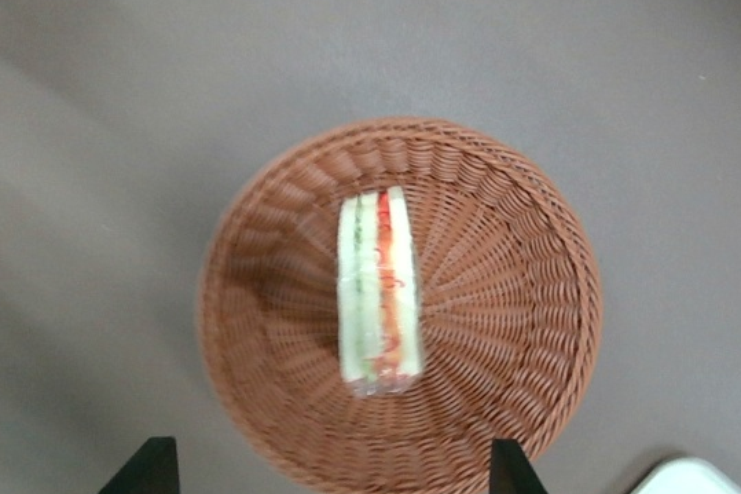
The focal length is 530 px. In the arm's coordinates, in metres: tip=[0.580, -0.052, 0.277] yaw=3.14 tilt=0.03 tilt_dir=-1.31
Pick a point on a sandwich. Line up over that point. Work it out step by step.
Sandwich: pixel (380, 291)
Where the gripper would land: (358, 320)
Offset right in the image ≈ 0.014 m
Offset up in the image ≈ 0.017 m
Image right, in the arm's axes = (cos(yaw), sin(yaw)) = (cos(3.14), sin(3.14)) = (-1.000, 0.002)
Image up, in the arm's axes = (-sin(yaw), cos(yaw)) = (-0.002, -1.000)
Move = offset right × image right + offset up × image up = 0.014 × (-1.000, 0.002) + 0.017 × (-0.002, -1.000) = (-0.014, -0.017) m
Target = tip + move = (0.580, -0.052) + (-0.014, -0.017) = (0.566, -0.069) m
Distance to move = √((-0.014)² + (-0.017)²) = 0.022 m
Lined up before the move (within 0.02 m)? 0.022 ≥ 0.02, so no
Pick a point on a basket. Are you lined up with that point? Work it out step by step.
Basket: pixel (512, 296)
Where the gripper would land: (358, 320)
Offset right in the image ≈ 0.119 m
Offset up in the image ≈ -0.003 m
Image right, in the arm's axes = (cos(yaw), sin(yaw)) = (cos(3.14), sin(3.14)) = (-1.000, 0.002)
Image up, in the arm's axes = (-sin(yaw), cos(yaw)) = (-0.002, -1.000)
Move = offset right × image right + offset up × image up = 0.119 × (-1.000, 0.002) + (-0.003) × (-0.002, -1.000) = (-0.119, 0.003) m
Target = tip + move = (0.580, -0.052) + (-0.119, 0.003) = (0.461, -0.049) m
Distance to move = √((-0.119)² + 0.003²) = 0.119 m
Lined up (within 0.02 m)? 0.119 ≥ 0.02, so no
